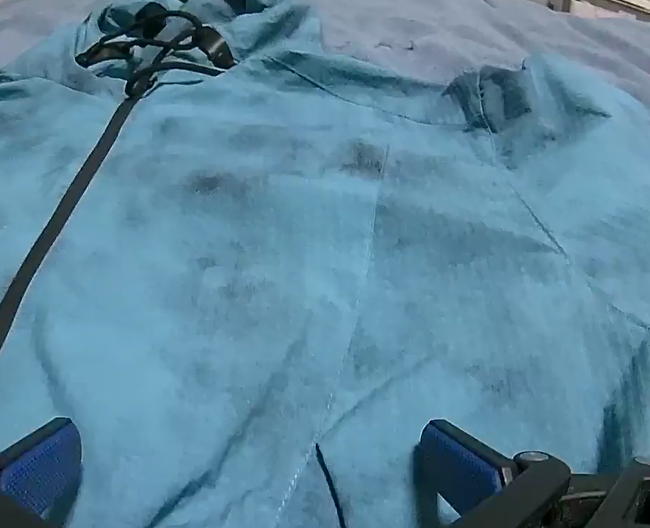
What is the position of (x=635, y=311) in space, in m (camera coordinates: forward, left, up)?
(0.226, -0.152, -0.020)

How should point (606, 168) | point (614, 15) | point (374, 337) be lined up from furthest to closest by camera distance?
point (614, 15)
point (606, 168)
point (374, 337)

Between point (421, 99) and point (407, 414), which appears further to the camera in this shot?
point (421, 99)

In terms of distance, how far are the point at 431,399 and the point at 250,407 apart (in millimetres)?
72

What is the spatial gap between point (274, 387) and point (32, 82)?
1.252 ft

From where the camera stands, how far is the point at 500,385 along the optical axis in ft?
0.682

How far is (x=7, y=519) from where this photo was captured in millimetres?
61

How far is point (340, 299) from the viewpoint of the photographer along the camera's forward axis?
0.249 m

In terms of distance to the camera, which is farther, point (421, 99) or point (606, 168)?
point (421, 99)

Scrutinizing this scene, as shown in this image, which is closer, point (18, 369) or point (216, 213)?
point (18, 369)

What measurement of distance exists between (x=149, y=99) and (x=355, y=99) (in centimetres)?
17.1

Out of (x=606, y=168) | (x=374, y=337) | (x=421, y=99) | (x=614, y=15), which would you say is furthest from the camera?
(x=614, y=15)

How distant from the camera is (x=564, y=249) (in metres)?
0.262

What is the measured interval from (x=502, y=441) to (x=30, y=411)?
187mm

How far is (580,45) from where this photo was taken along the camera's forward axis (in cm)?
69.7

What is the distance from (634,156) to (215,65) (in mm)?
361

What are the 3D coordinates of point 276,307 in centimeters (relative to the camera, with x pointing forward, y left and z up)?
(24.4, 2.2, -2.0)

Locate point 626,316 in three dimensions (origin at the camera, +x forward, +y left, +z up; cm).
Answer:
(22.5, -14.6, -2.2)

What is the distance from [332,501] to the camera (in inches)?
6.76

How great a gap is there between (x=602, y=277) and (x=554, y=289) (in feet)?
0.102

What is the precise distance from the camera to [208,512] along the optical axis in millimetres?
163

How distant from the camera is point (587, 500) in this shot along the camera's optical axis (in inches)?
3.34

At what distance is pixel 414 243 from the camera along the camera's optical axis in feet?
0.903
